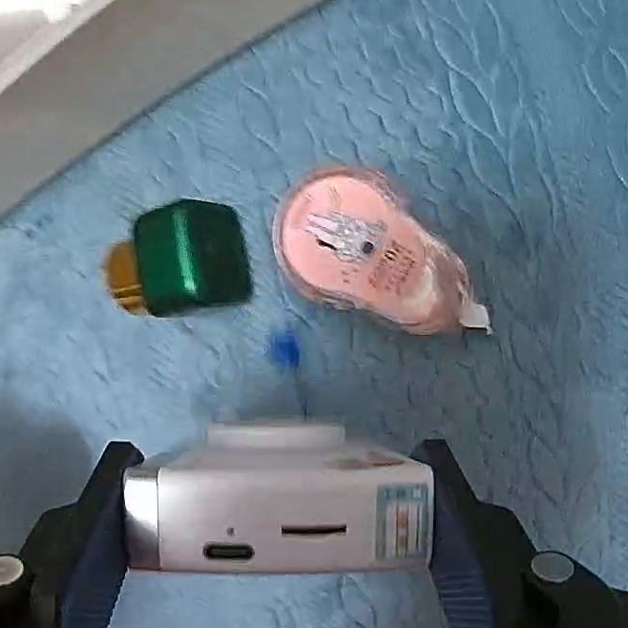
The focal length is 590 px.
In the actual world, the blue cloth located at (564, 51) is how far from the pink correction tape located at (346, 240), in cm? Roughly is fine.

About 10 centimetres.

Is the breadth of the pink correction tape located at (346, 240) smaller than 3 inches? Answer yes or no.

Yes.

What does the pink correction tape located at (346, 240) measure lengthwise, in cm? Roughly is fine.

7 centimetres or so.

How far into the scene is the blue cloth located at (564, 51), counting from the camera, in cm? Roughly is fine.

Somewhere near 17 centimetres.

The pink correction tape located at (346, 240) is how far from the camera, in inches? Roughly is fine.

It's 7 inches away.

